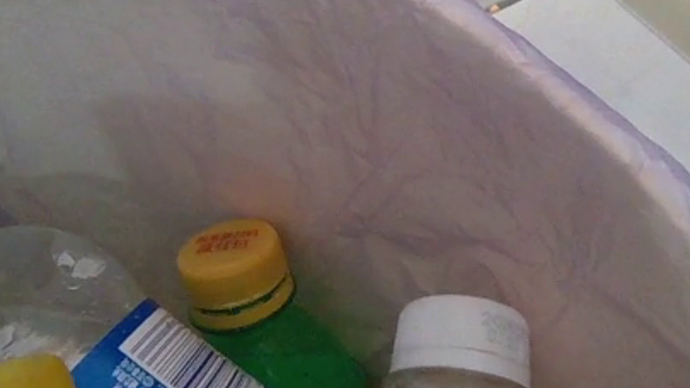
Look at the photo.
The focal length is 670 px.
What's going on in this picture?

A few plastic bottles sit at the bottom of the frame, inside what looks like a bin lined with a thin, pale, crinkled bag.

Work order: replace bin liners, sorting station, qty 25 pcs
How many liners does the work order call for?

25 pcs

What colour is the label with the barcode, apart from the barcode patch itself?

blue

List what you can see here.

plastic bottles, bottle caps, a barcode label, a crinkled liner

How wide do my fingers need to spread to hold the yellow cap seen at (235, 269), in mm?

around 29 mm

